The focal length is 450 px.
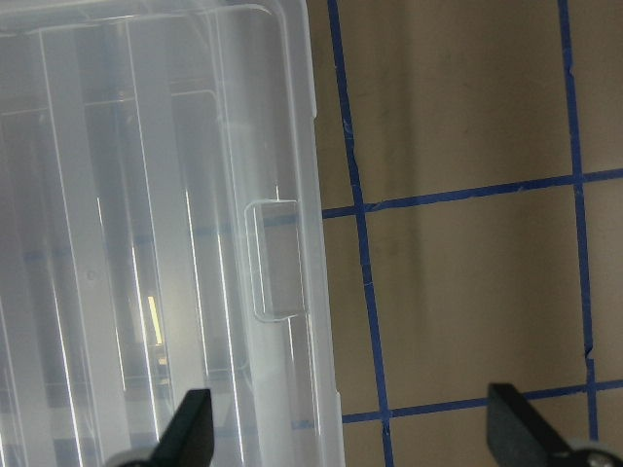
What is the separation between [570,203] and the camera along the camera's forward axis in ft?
1.610

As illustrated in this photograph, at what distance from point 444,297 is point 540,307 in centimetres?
10.9

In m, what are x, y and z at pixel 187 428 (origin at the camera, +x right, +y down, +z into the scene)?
(-0.033, 0.052, 0.120)

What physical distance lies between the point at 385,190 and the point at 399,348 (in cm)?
18.0

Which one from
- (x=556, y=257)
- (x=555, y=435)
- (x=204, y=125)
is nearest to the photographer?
(x=555, y=435)

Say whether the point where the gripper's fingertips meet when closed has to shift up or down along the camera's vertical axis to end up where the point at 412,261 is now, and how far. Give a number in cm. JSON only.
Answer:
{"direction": "up", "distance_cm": 2.7}

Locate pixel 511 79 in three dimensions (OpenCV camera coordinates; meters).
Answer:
(0.208, -0.162, 0.476)

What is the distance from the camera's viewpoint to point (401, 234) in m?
0.497

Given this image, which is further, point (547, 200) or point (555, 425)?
point (555, 425)

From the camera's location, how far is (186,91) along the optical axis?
0.460 meters

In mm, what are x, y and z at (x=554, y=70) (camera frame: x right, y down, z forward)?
(253, -171, 474)

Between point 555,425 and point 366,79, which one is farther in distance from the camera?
point 555,425

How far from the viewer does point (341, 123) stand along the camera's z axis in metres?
0.483

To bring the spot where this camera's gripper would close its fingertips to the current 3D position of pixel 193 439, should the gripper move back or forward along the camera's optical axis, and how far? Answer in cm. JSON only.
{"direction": "back", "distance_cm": 3.7}

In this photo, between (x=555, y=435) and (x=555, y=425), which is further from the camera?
(x=555, y=425)

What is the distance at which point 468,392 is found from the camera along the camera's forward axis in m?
0.518

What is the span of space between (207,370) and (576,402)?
0.422 metres

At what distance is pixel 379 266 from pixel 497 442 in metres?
0.365

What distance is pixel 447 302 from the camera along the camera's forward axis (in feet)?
1.659

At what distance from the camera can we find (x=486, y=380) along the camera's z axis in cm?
51.7

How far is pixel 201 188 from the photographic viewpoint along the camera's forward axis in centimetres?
47.3

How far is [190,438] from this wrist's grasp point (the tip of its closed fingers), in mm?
60

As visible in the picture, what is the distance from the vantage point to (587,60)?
0.472 m

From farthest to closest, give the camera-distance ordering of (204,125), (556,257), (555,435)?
(556,257), (204,125), (555,435)

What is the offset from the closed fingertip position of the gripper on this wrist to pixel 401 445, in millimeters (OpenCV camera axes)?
(91, 189, 367)

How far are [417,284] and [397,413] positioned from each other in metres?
0.154

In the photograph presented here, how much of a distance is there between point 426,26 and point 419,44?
19 mm
